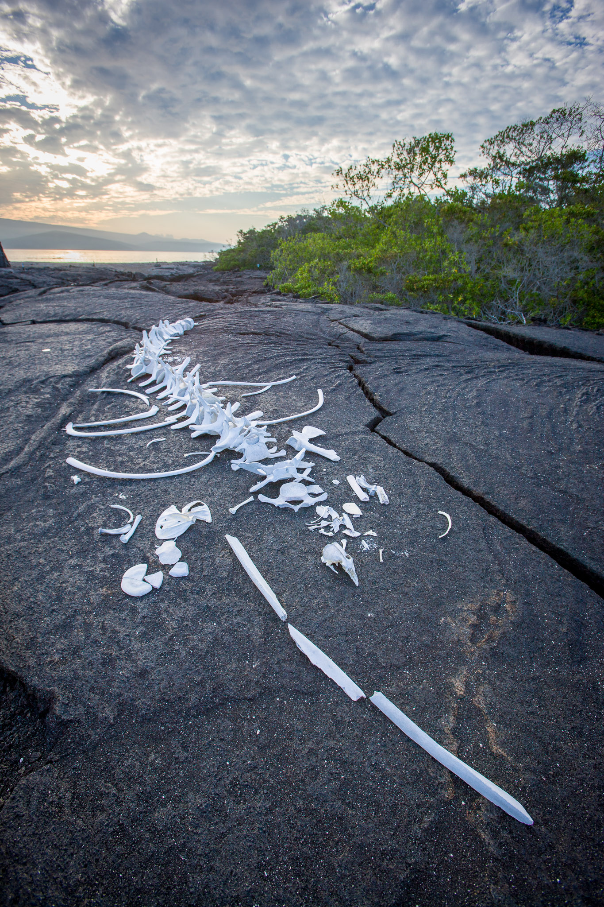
**Camera distance of the white bone splinter at pixel x=453, y=761?**
about 92.5 cm

